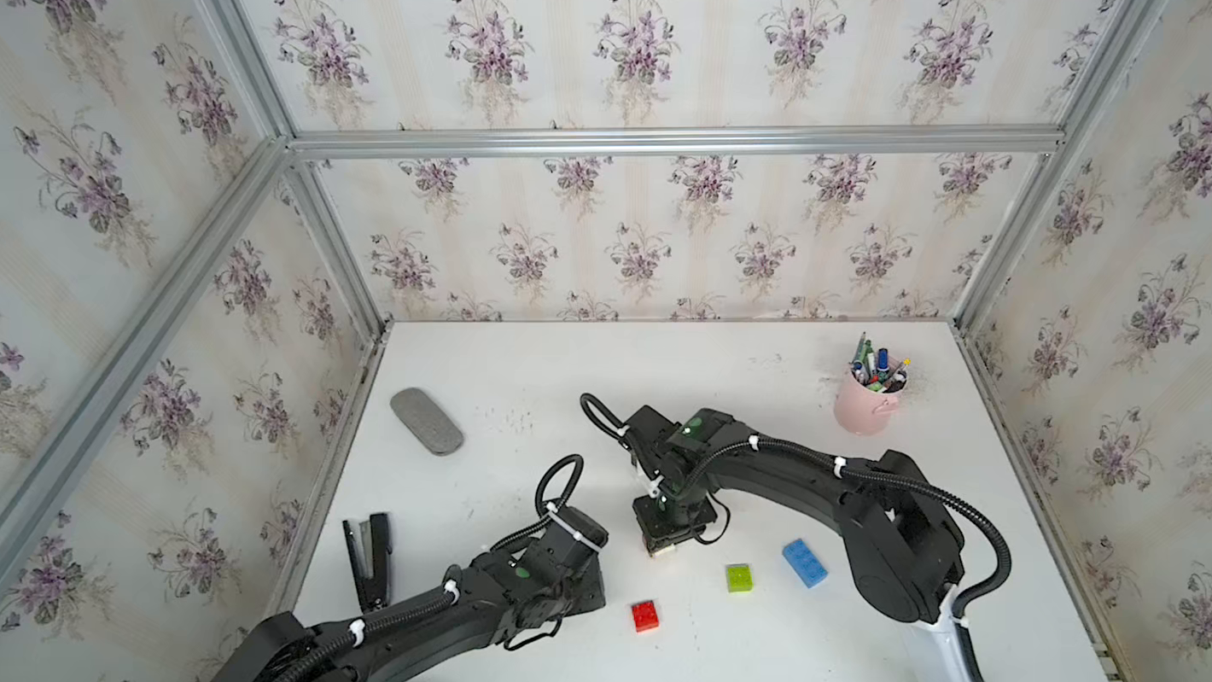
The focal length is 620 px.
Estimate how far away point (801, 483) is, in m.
0.582
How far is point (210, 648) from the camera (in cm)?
80.2
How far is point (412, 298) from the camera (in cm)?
120.2
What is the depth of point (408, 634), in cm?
50.0
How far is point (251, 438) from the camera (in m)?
0.898
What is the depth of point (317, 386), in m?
1.081
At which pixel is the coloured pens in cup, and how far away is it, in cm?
(871, 367), 102.7 cm
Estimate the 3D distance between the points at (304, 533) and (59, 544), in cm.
38.9
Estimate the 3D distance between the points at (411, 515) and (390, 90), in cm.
63.1
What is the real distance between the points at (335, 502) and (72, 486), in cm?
41.1
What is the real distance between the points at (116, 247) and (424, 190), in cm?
45.5
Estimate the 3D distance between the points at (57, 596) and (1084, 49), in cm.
139.7
